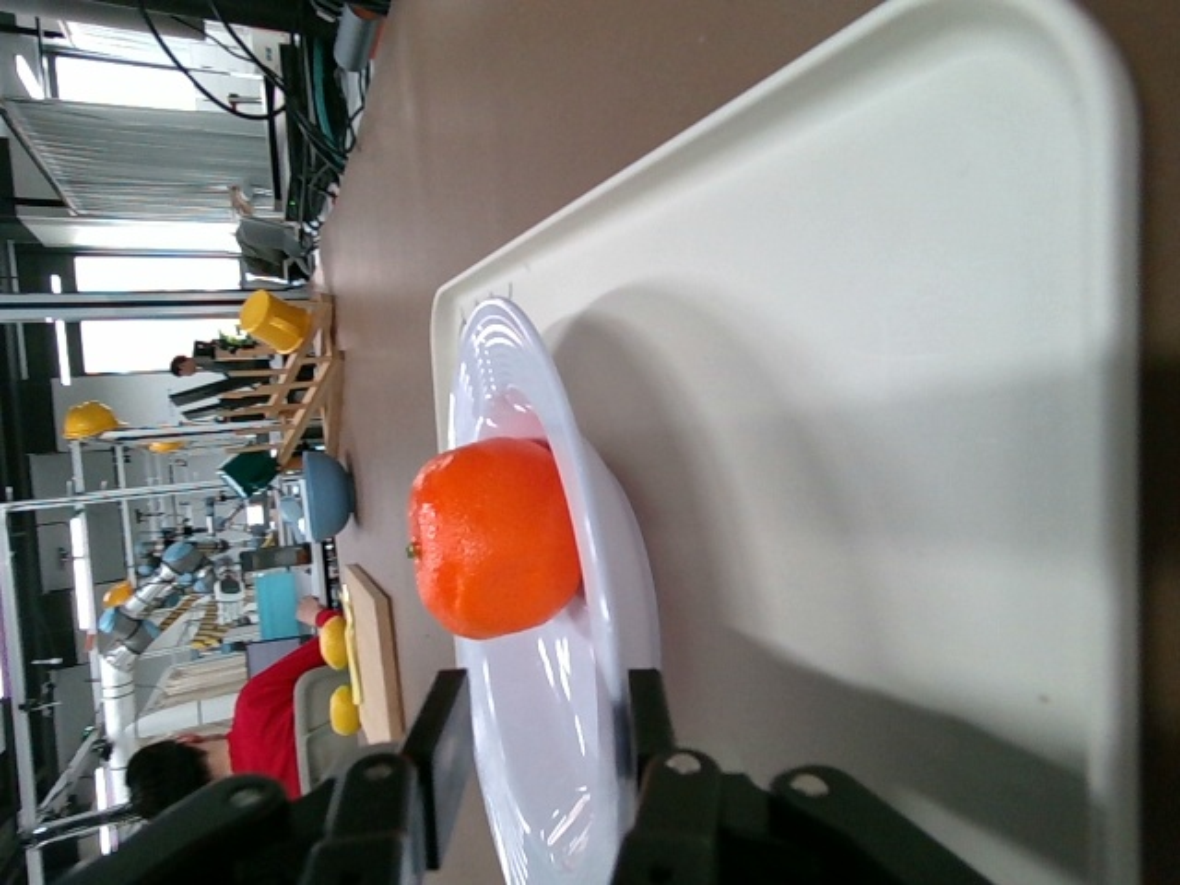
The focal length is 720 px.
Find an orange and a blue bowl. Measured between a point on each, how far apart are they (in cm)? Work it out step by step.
Orange: at (493, 548), depth ≈ 20.9 cm
Blue bowl: at (329, 496), depth ≈ 98.6 cm
Gap across the image ≈ 34.0 cm
Depth gap = 98.6 − 20.9 = 77.7 cm
Straight-line distance = √(gap across the image² + depth gap²) = √(34.0² + 77.7²) = 84.8 cm
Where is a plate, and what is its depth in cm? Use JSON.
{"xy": [555, 760], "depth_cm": 24.5}
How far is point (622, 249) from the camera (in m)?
0.234
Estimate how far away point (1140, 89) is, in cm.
9.9
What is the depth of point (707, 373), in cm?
19.6
